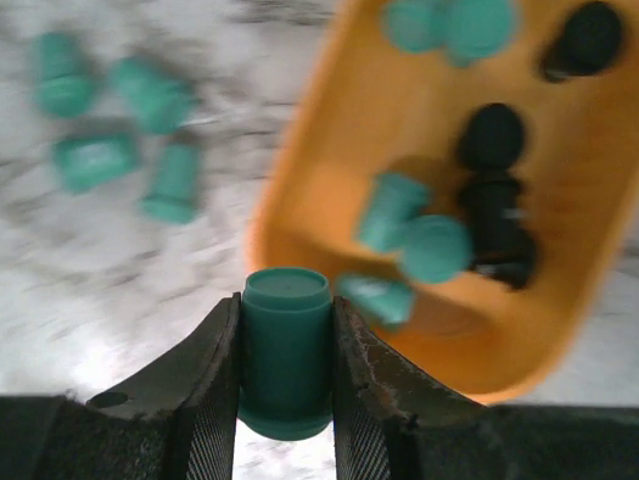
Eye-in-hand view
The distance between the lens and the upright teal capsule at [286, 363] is 9.2cm.
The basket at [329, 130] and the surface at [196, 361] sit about 21.6cm from each other.
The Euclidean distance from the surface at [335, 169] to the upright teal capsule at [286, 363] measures 21.0cm.
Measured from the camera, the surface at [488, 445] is 3.3cm away.
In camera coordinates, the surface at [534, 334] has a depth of 25.1cm.
